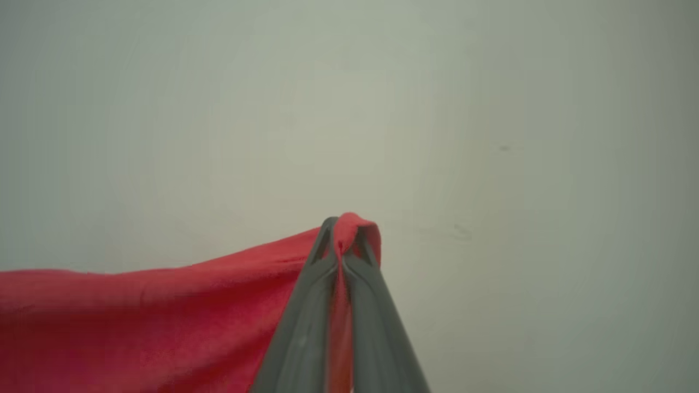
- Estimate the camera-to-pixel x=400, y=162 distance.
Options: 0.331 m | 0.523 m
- 0.331 m
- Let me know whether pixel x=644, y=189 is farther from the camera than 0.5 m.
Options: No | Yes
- No
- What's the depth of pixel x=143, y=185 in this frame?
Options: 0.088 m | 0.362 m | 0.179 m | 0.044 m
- 0.362 m
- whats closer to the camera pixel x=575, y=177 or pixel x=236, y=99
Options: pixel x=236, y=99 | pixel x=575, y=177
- pixel x=575, y=177
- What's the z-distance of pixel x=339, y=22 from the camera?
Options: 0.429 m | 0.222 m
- 0.429 m
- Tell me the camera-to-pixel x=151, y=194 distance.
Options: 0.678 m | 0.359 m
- 0.359 m
